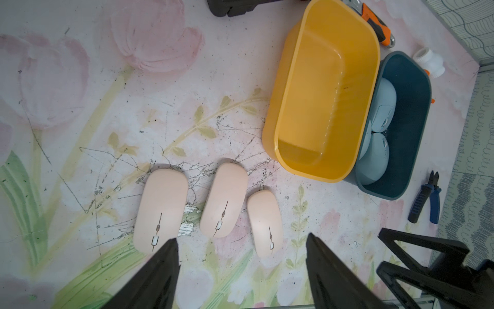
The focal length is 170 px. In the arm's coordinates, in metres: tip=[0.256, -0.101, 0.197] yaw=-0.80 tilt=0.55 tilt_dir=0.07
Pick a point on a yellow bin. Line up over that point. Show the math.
Yellow bin: at (312, 132)
Where the gripper would land: (199, 178)
Error right in the image ~ 0.212 m
Error up in the image ~ 0.067 m
Image right, in the arm's axes = (cos(yaw), sin(yaw)) = (cos(-0.80), sin(-0.80)) = (0.697, -0.717)
Image up, in the arm's axes = (-sin(yaw), cos(yaw)) = (0.717, 0.697)
Move = error right * image right + error up * image up = 0.212 * (0.697, -0.717) + 0.067 * (0.717, 0.697) = (0.196, -0.105) m
Target = tip + move = (0.256, -0.101) + (0.196, -0.105) = (0.452, -0.206) m
Length of the move = sqrt(0.196**2 + (-0.105)**2) = 0.222 m
Already lined up (within 0.02 m)? 0.222 >= 0.02, so no
